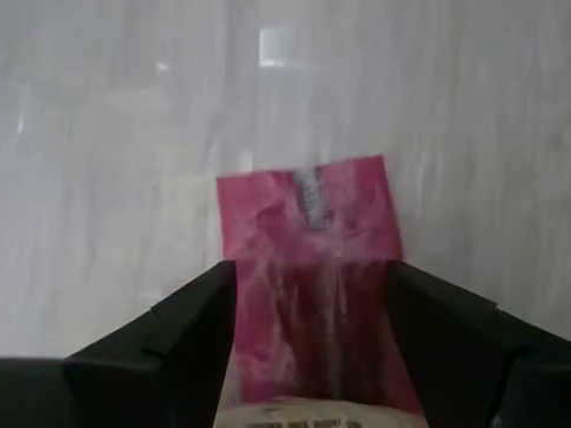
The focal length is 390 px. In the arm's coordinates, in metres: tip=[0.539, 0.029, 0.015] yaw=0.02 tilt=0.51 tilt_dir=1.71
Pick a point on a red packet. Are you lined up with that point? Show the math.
Red packet: pixel (312, 235)
Spot straight below the gripper: (312, 285)
Offset right in the image ≈ 0.000 m
Offset up in the image ≈ 0.014 m
Image right, in the arm's axes = (cos(yaw), sin(yaw)) = (cos(0.02), sin(0.02)) = (1.000, 0.020)
Image up, in the arm's axes = (-sin(yaw), cos(yaw)) = (-0.020, 1.000)
Move = offset right × image right + offset up × image up = 0.000 × (1.000, 0.020) + 0.014 × (-0.020, 1.000) = (0.000, 0.014) m
New position = tip + move = (0.539, 0.029) + (0.000, 0.014) = (0.539, 0.043) m
Length of the move = √(0.000² + 0.014²) = 0.014 m
Lined up (within 0.02 m)? 0.014 < 0.02, so yes
